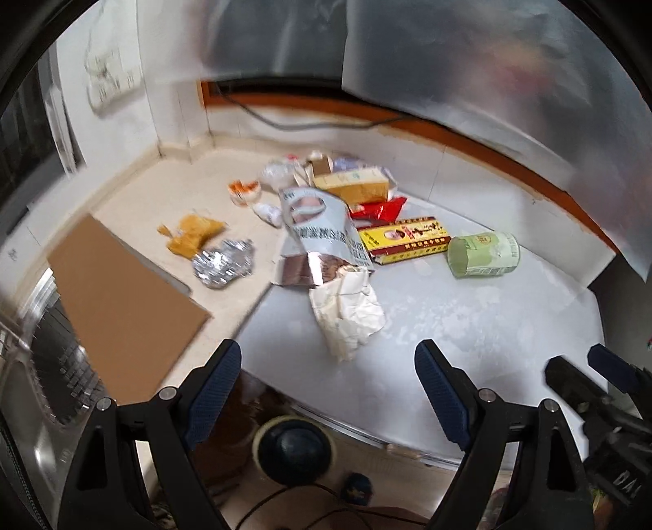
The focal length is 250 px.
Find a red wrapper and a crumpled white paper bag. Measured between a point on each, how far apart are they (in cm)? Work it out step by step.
Red wrapper: at (379, 210), depth ≈ 33.9 cm
Crumpled white paper bag: at (346, 314), depth ≈ 22.8 cm
Gap across the image ≈ 13.8 cm
Depth gap = 33.9 − 22.8 = 11.1 cm
Straight-line distance = √(gap across the image² + depth gap²) = √(13.8² + 11.1²) = 17.7 cm
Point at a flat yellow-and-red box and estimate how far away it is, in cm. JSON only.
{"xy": [404, 241], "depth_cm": 30.8}
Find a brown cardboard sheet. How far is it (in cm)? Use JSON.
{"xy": [122, 298], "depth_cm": 25.3}
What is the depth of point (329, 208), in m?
0.267
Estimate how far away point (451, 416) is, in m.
0.069
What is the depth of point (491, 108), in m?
0.202
